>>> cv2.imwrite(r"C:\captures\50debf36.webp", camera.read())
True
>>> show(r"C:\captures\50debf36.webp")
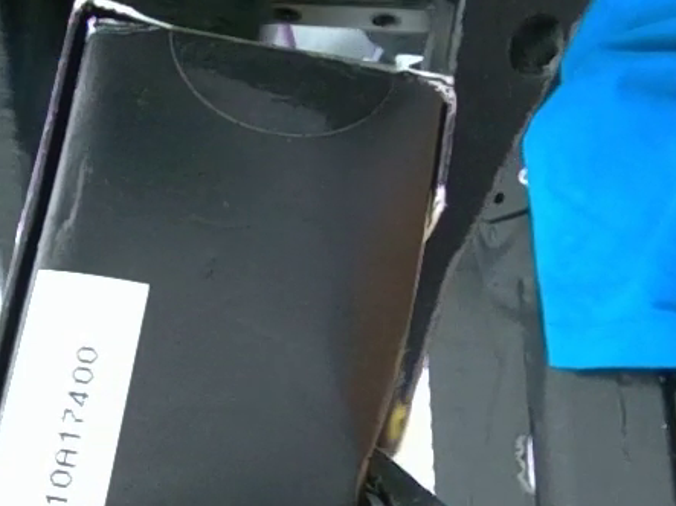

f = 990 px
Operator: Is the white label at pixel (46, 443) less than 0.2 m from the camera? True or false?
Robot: true
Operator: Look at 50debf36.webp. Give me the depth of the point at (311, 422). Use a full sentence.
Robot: The distance from the camera to the point at (311, 422) comes out to 0.117 m.
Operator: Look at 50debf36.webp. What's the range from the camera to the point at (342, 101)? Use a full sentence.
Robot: The camera sees the point at (342, 101) at a depth of 0.134 m.
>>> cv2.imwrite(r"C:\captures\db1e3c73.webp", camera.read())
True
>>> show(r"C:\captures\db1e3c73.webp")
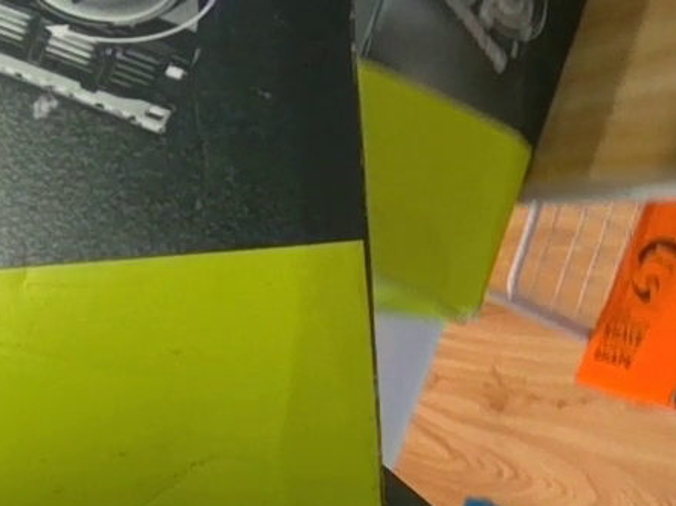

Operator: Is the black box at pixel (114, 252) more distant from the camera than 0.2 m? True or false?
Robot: false
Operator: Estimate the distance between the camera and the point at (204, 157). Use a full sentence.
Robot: The point at (204, 157) appears at a camera distance of 0.100 m.
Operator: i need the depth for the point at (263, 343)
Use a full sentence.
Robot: The z-distance from the camera to the point at (263, 343) is 0.101 m.
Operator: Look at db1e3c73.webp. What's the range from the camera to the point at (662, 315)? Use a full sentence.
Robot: The point at (662, 315) sits 0.398 m from the camera.
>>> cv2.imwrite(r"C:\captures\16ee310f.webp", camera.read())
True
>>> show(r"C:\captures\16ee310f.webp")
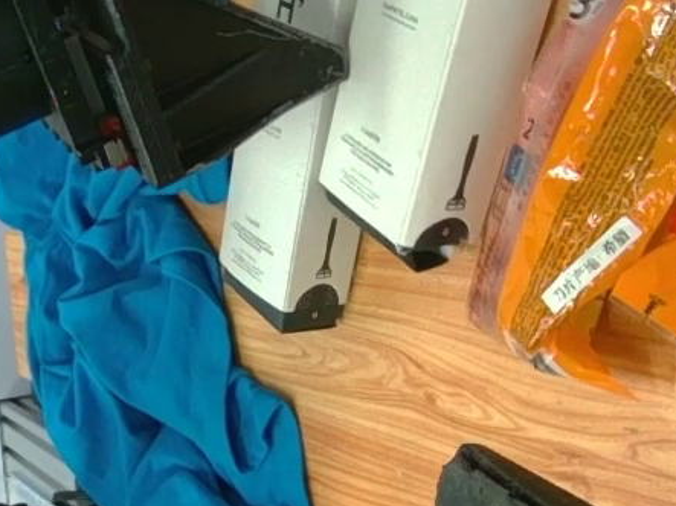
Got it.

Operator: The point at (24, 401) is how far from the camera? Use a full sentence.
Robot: The camera is separated from the point at (24, 401) by 0.875 m.
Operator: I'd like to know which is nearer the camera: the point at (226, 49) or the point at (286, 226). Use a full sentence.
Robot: In this photo, of the point at (226, 49) and the point at (286, 226), the one closer to the camera is the point at (226, 49).
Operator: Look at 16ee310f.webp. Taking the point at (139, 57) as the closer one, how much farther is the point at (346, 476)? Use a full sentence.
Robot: Along the viewing axis, the point at (346, 476) lies beyond the point at (139, 57) by 0.145 m.
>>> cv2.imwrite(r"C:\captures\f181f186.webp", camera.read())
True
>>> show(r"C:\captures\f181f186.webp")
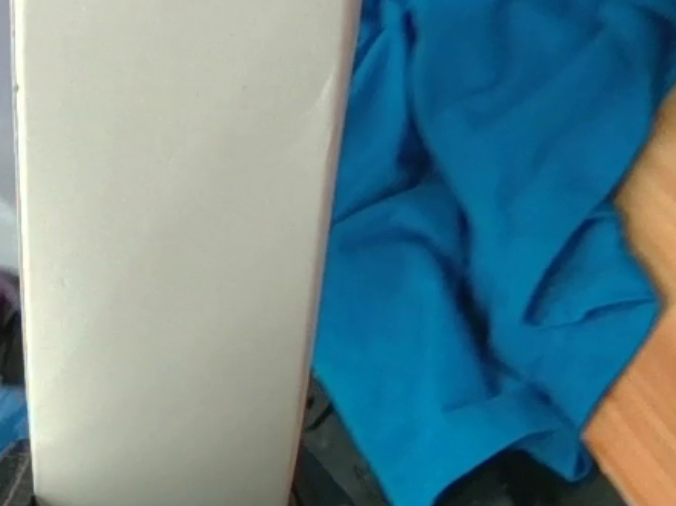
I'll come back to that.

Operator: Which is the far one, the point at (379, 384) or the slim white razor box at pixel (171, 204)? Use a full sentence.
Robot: Comparing the point at (379, 384) with the slim white razor box at pixel (171, 204), the object at greater depth is the point at (379, 384).
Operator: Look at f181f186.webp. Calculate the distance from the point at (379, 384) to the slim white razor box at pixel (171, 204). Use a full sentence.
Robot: As the crow flies, the point at (379, 384) to the slim white razor box at pixel (171, 204) is 0.354 m.
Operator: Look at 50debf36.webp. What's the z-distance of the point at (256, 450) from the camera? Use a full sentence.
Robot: From where the picture was taken, the point at (256, 450) is about 0.114 m away.
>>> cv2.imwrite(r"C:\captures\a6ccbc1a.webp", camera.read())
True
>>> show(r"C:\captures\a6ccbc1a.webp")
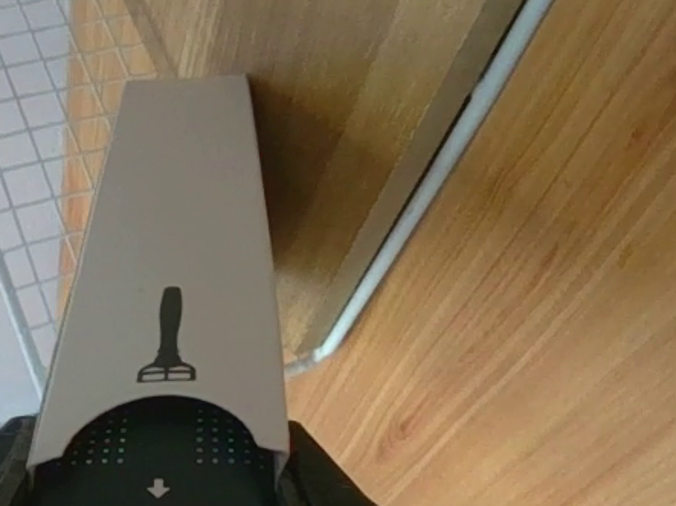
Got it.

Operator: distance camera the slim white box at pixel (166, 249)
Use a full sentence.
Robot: From the look of it, the slim white box at pixel (166, 249) is 0.166 m from the camera.
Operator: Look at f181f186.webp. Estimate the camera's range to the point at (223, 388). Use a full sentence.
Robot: The depth of the point at (223, 388) is 0.103 m.
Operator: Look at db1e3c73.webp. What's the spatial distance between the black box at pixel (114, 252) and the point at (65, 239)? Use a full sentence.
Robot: The 3D distance between the black box at pixel (114, 252) and the point at (65, 239) comes to 0.005 m.
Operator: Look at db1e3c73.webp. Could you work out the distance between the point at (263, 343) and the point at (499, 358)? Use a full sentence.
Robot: distance from the point at (263, 343) to the point at (499, 358) is roughly 0.798 m
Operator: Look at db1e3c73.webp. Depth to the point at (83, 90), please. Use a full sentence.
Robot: The scene depth at the point at (83, 90) is 0.099 m.
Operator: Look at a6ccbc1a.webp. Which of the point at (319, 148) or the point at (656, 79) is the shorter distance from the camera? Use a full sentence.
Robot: Of the point at (319, 148) and the point at (656, 79), the lower depth value goes to the point at (656, 79).
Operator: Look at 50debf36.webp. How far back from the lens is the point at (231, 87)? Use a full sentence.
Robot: From the lens, the point at (231, 87) is about 0.131 m away.
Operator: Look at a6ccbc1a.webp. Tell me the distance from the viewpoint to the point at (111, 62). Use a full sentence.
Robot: The camera is separated from the point at (111, 62) by 0.380 m.
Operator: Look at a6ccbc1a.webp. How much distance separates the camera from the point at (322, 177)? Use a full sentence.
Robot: Looking through the camera, the point at (322, 177) is about 0.240 m away.
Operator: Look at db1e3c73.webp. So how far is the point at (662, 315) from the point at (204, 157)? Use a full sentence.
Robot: The point at (662, 315) and the point at (204, 157) are 0.327 m apart.
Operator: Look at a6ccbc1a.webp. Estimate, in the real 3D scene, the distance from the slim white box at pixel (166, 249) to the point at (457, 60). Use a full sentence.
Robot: The actual distance between the slim white box at pixel (166, 249) and the point at (457, 60) is close to 0.063 m.
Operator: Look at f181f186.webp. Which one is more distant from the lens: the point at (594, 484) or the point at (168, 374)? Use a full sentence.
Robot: Of the point at (594, 484) and the point at (168, 374), the more distant from the viewpoint is the point at (594, 484).
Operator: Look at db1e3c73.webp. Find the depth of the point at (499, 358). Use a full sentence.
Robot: The distance from the camera to the point at (499, 358) comes out to 0.882 m.
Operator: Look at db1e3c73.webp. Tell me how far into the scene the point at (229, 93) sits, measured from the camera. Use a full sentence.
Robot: The point at (229, 93) appears at a camera distance of 0.101 m.
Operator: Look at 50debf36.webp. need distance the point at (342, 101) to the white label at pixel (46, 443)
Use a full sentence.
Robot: The straight-line distance between the point at (342, 101) and the white label at pixel (46, 443) is 0.059 m.
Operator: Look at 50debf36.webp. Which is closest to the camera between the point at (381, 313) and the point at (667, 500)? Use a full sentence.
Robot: Of the point at (381, 313) and the point at (667, 500), the one in front from the camera's view is the point at (381, 313).
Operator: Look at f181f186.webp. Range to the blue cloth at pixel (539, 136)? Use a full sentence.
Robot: The blue cloth at pixel (539, 136) is at a depth of 0.410 m.
